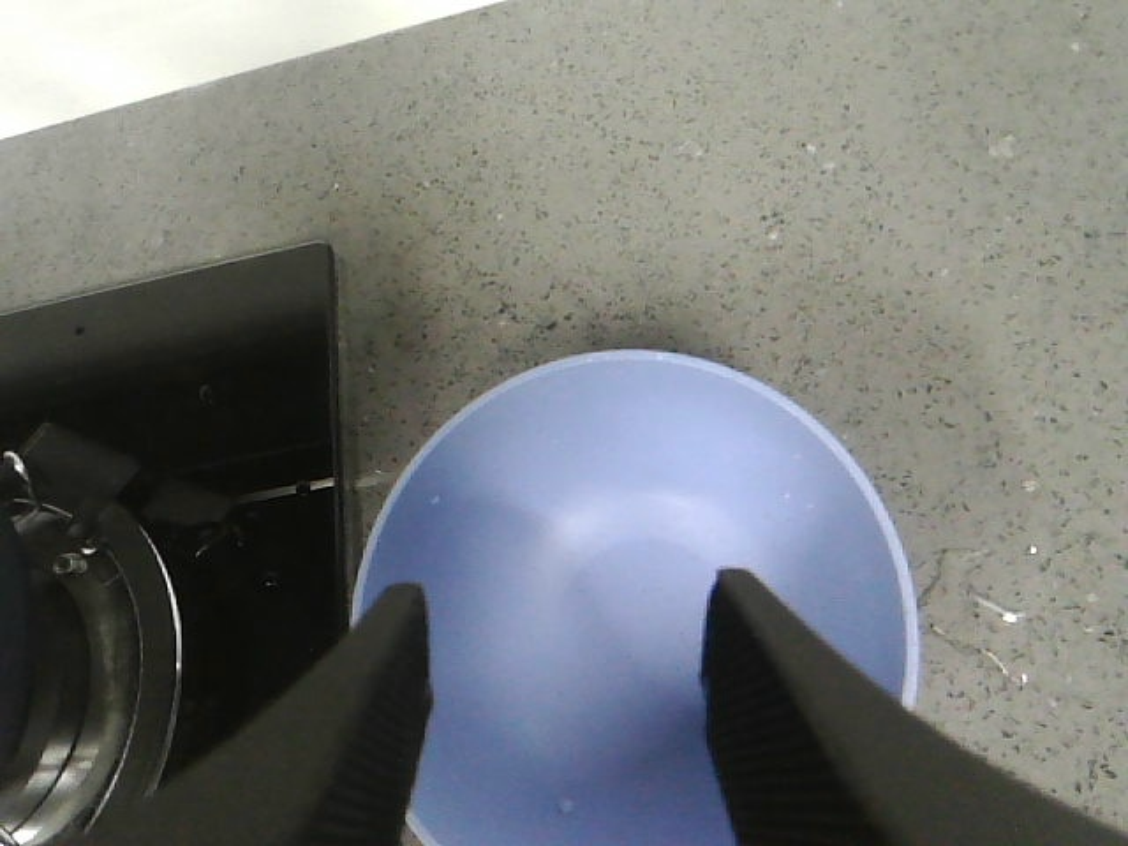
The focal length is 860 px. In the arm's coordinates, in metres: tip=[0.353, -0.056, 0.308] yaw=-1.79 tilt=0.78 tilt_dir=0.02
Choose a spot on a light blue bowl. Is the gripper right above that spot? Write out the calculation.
Light blue bowl: at (566, 524)
Going straight down, the gripper lands at: (705, 709)
Error right in the picture ≈ -0.042 m
Error up in the picture ≈ 0.062 m
Picture right, in the arm's axes = (cos(yaw), sin(yaw)) = (cos(-1.79), sin(-1.79)) = (-0.217, -0.976)
Picture up, in the arm's axes = (-sin(yaw), cos(yaw)) = (0.976, -0.217)
Move = error right × picture right + error up × picture up = -0.042 × (-0.217, -0.976) + 0.062 × (0.976, -0.217) = (0.070, 0.028) m
Target = tip + move = (0.353, -0.056) + (0.070, 0.028) = (0.423, -0.028) m
Distance to move = √(0.070² + 0.028²) = 0.075 m
Lined up (within 0.02 m)? 0.075 ≥ 0.02, so no
